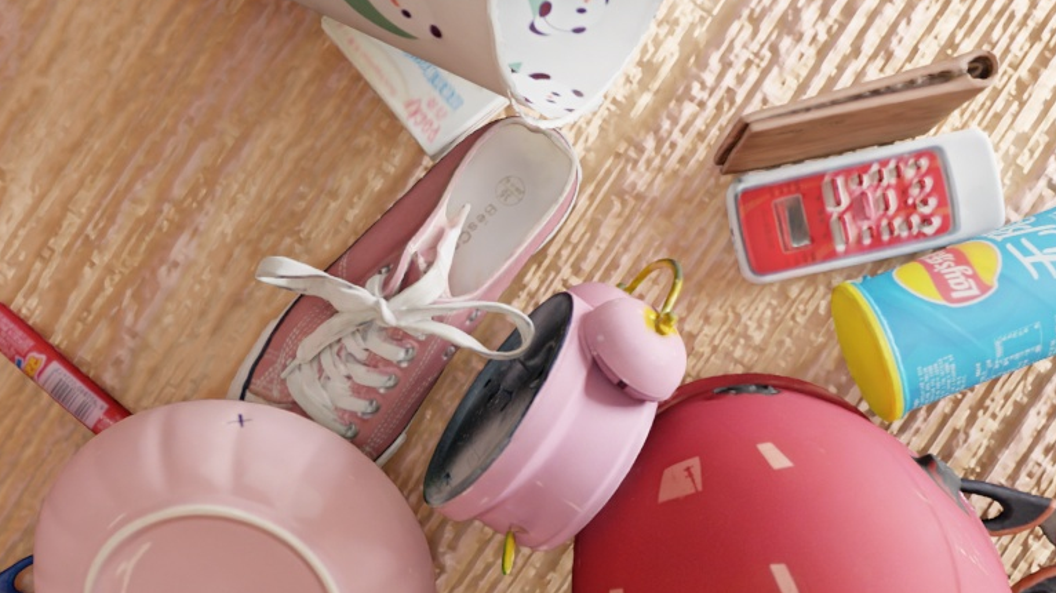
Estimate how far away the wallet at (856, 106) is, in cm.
59.0
